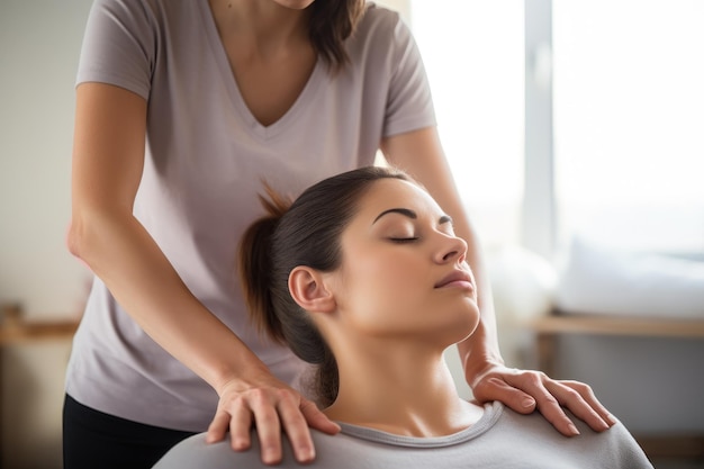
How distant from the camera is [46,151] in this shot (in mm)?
3123

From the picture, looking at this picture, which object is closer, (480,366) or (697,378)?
(480,366)

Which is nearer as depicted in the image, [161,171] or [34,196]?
[161,171]

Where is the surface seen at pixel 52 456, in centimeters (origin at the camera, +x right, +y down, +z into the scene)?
(-109, 80, 318)

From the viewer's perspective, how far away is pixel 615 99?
3.25m

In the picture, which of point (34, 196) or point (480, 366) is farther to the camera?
point (34, 196)

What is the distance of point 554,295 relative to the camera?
3193 mm

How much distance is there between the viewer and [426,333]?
124 cm

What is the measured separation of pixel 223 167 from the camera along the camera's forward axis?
1.43 m

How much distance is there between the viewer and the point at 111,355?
144cm

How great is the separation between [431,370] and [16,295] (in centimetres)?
229

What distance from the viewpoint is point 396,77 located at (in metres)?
1.60

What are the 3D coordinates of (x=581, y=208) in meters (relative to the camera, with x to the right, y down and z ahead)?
(0.88, -0.10, 3.34)

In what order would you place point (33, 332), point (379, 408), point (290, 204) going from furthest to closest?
point (33, 332), point (290, 204), point (379, 408)

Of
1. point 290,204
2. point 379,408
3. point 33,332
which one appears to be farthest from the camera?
point 33,332

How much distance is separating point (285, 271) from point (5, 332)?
199 centimetres

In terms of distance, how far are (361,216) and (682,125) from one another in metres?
2.25

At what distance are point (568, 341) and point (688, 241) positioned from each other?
580 millimetres

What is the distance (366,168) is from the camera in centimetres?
143

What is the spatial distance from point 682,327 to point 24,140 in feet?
7.78

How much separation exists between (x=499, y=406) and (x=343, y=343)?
25 cm

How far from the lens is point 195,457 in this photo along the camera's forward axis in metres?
1.06

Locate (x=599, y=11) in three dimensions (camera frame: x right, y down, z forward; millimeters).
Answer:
(918, -825, 3240)
